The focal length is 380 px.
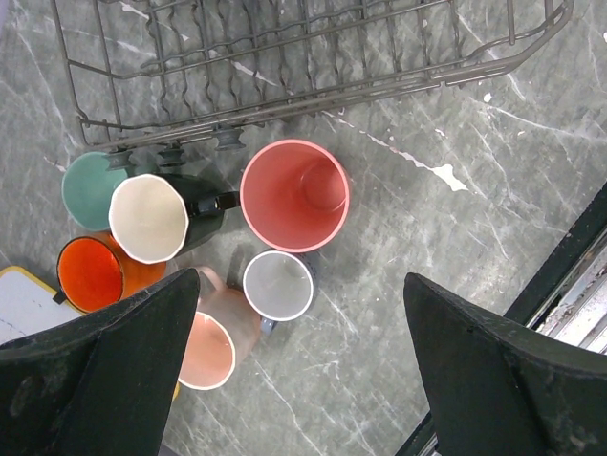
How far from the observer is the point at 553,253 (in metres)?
0.370

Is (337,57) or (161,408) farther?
(337,57)

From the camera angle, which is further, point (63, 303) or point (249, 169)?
point (63, 303)

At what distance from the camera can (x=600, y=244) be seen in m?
0.359

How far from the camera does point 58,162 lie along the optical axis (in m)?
0.494

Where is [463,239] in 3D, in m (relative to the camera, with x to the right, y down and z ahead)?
(0.165, 0.012, 0.386)

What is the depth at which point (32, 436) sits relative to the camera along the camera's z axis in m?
0.063

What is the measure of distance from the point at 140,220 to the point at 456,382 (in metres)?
0.335

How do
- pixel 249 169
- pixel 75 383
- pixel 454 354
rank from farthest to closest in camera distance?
1. pixel 249 169
2. pixel 454 354
3. pixel 75 383

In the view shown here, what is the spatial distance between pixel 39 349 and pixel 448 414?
4.11 inches

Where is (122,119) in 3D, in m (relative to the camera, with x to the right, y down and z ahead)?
(-0.224, -0.134, 0.461)

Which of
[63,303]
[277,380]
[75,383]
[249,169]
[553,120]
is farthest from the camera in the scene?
[63,303]

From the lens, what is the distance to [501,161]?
0.366 m

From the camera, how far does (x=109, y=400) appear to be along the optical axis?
0.086 meters

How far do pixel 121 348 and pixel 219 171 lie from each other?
0.367 metres

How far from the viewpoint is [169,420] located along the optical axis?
1.699 feet

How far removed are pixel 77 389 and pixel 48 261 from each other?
0.552 metres

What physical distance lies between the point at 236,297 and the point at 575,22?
0.428 meters

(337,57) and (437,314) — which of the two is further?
(337,57)

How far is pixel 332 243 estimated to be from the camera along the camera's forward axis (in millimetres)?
421

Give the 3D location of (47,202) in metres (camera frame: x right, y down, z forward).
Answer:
(-0.352, -0.036, 0.509)

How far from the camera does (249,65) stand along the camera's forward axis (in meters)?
0.411

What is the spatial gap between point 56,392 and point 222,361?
0.379 metres
